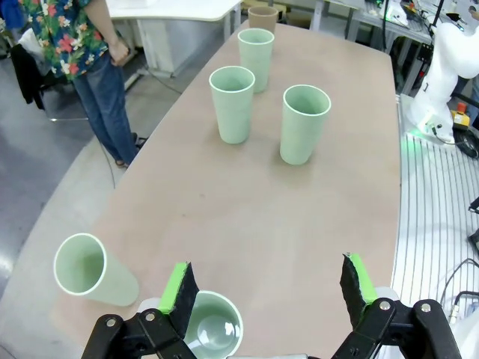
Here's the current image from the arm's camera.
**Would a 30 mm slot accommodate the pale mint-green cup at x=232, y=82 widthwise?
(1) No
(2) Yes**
1

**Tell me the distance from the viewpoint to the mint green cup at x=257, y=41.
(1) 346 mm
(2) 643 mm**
2

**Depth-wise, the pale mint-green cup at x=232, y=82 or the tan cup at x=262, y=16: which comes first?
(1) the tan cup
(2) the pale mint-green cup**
2

